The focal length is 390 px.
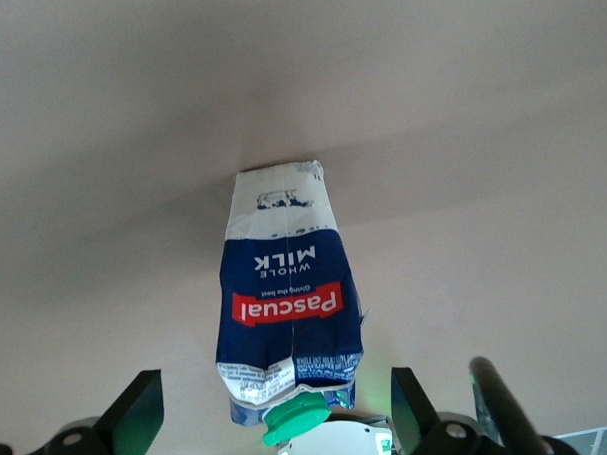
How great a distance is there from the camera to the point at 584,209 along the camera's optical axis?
1.238ft

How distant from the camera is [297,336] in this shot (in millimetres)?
173

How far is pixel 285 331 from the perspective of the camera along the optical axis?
0.176 metres

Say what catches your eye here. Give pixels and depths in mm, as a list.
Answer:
- carton (288, 313): 185 mm

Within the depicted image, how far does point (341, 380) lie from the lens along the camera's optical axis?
169 mm

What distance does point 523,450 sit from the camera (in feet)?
0.311

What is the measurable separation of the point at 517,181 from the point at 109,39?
35.1 centimetres

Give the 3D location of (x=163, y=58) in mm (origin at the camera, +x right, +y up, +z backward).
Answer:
(-99, 120, -274)

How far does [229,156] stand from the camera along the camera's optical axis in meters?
0.321

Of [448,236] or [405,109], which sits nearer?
[405,109]

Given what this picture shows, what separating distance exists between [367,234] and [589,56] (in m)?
0.222

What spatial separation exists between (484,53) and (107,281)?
397 mm

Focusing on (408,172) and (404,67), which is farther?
(408,172)

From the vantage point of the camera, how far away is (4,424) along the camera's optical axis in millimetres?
543

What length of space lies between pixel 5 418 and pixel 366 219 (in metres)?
0.577

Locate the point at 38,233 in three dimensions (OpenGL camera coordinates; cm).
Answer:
(-24.5, -0.6, -35.4)

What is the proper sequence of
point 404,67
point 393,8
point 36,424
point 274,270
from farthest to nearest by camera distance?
1. point 36,424
2. point 404,67
3. point 393,8
4. point 274,270

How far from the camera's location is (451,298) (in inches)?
17.44
